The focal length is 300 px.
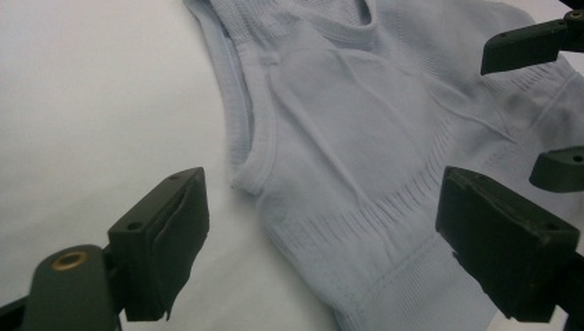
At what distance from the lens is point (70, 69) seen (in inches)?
7.25

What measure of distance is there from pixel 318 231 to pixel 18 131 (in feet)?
0.552

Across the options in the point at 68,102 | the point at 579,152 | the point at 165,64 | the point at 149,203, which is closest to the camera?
the point at 149,203

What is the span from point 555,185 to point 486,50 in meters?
0.096

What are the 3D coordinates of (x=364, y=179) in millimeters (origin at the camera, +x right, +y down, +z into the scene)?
(42, 8, 175)

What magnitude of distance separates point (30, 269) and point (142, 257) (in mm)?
108

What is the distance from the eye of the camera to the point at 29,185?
5.76 inches

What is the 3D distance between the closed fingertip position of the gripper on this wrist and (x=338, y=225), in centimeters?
5.5

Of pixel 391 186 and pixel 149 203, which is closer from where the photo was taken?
pixel 149 203

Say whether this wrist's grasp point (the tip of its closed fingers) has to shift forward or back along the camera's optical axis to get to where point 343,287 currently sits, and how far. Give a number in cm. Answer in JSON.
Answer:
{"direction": "forward", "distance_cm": 3.2}

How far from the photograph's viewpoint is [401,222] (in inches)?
6.66

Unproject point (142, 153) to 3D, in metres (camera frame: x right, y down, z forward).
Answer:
(-0.084, -0.007, 0.167)

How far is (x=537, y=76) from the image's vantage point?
236mm

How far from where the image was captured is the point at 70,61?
0.187 m

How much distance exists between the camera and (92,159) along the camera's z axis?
0.160m

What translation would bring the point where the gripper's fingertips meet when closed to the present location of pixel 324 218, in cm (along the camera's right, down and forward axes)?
(0.8, 2.1, 4.7)

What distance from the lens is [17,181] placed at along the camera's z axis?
146 mm

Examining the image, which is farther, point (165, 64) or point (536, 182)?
point (165, 64)

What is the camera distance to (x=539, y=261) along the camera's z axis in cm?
6.1

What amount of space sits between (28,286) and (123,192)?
0.053m

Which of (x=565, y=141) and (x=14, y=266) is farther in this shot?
(x=565, y=141)

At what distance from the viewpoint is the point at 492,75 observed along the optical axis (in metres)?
0.229

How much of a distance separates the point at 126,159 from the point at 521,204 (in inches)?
6.83

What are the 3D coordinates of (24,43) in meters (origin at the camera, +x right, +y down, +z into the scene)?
(-0.168, -0.077, 0.186)

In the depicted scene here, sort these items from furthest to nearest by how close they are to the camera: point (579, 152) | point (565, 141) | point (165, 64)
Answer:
point (565, 141) > point (165, 64) > point (579, 152)

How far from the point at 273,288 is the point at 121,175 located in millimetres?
99

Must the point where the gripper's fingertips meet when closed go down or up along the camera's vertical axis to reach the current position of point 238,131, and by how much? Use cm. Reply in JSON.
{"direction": "up", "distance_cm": 2.9}
